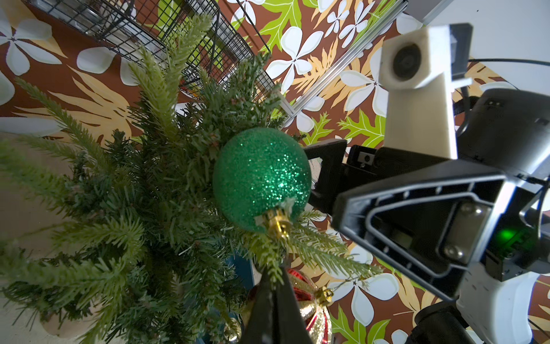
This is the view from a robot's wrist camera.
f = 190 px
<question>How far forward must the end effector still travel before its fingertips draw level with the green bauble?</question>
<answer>1 in</answer>
